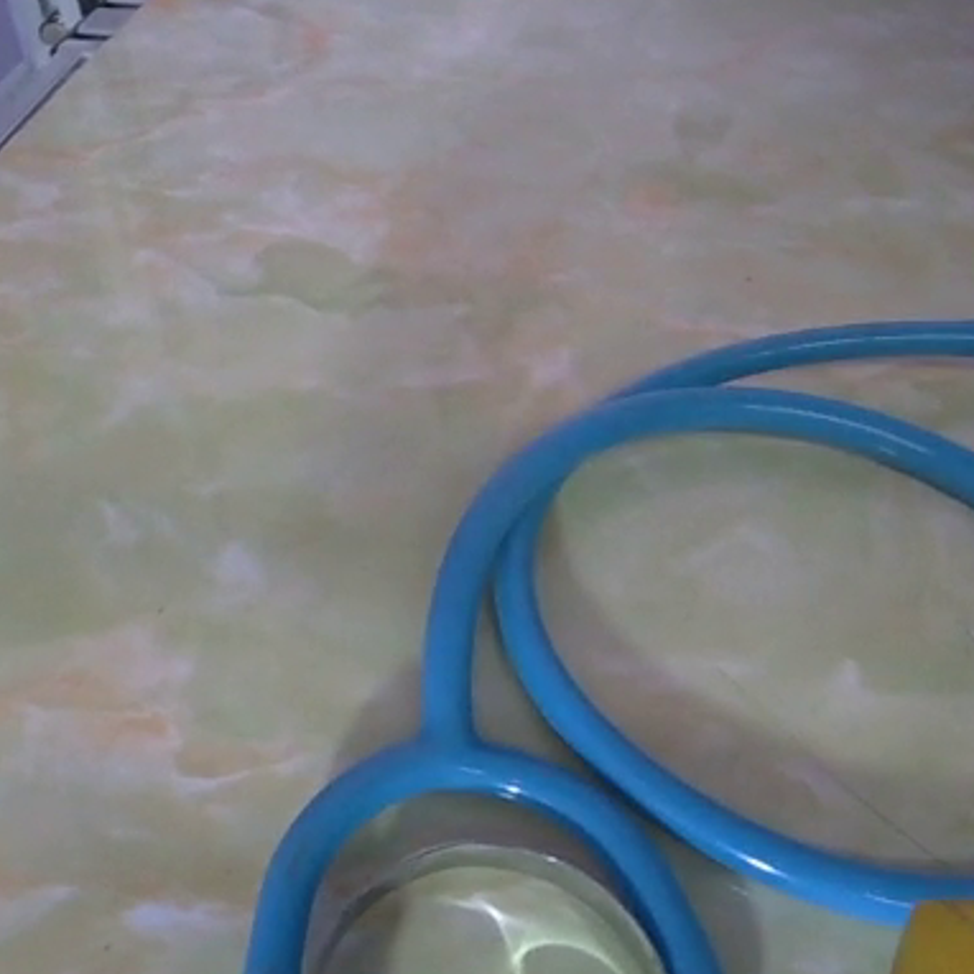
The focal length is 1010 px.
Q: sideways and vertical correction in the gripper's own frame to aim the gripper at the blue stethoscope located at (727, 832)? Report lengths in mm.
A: right by 51 mm, down by 37 mm
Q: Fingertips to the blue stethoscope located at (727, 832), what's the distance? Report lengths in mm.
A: 79 mm
